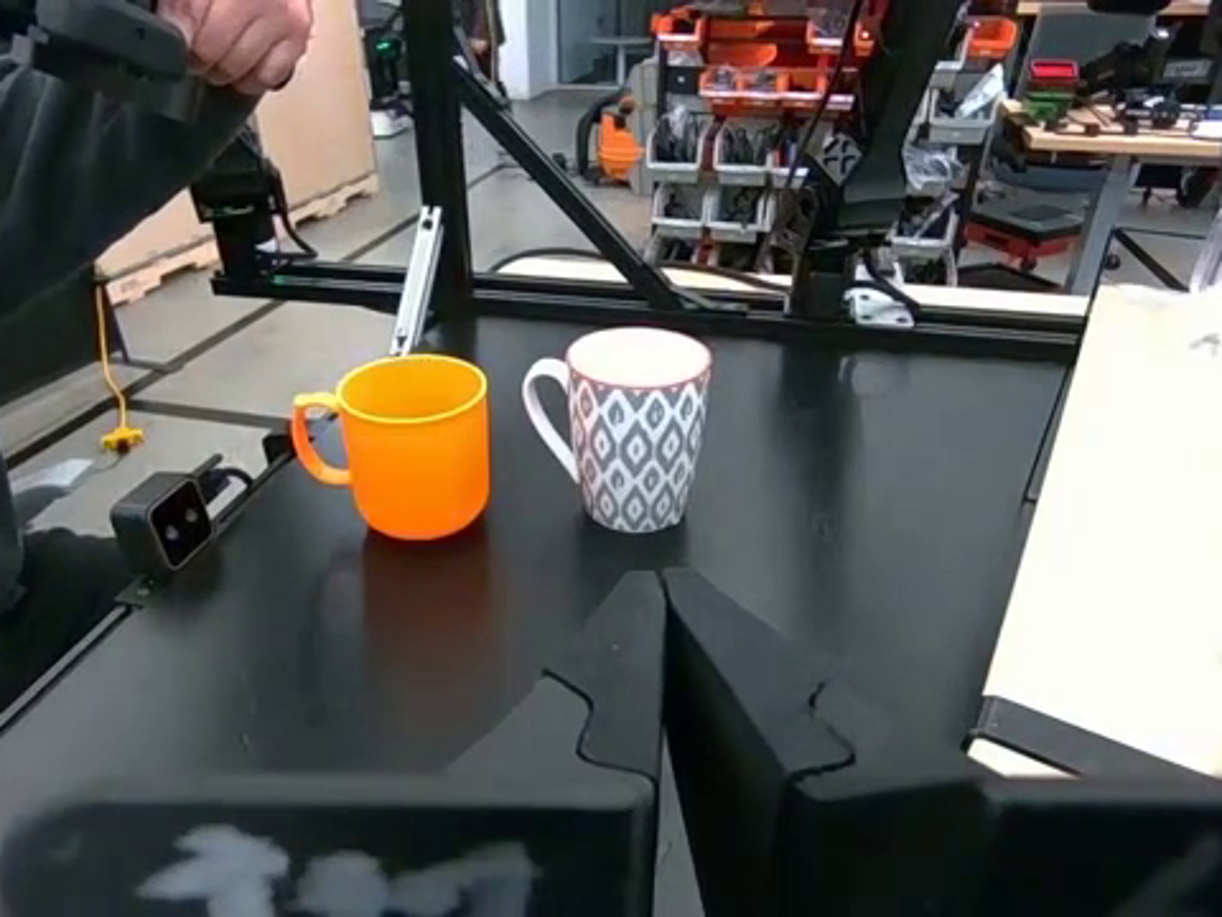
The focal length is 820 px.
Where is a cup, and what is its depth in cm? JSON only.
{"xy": [632, 373], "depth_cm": 45.4}
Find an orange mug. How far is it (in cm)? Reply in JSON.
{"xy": [411, 398], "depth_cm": 49.7}
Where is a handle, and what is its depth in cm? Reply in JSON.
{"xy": [548, 370], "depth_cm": 48.4}
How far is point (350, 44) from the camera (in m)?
3.64
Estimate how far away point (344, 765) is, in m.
0.35
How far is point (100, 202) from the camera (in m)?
0.52
